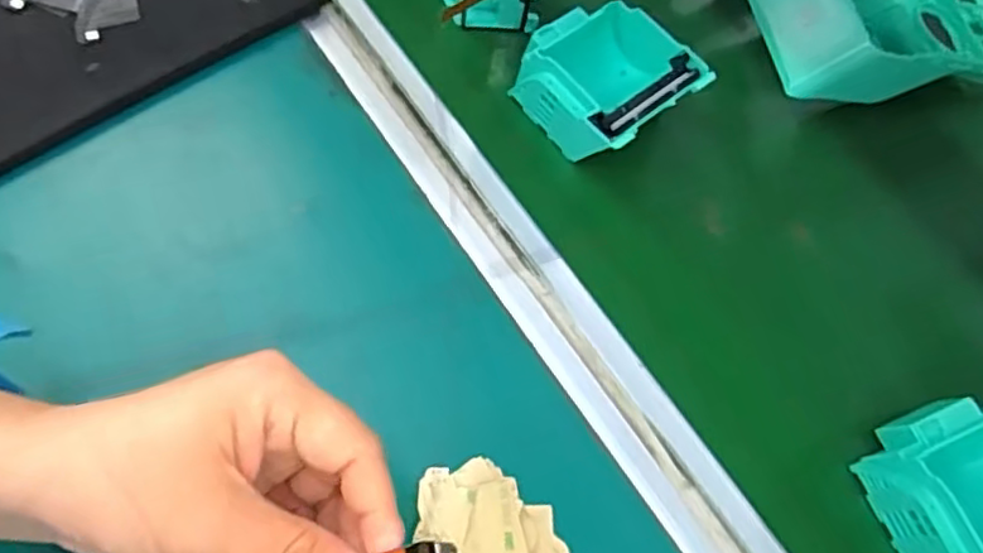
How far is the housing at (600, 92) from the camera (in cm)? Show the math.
Endpoints: (532, 122), (662, 28)
Actual size ≈ 8.3 cm
Size in pixels = √((662 - 532)² + (122 - 28)²) = 160 px
Focal length ≈ 760 px
Distance = focal length × actual size / size in pixels = 760 × 8.3 / 160 = 39.4 cm
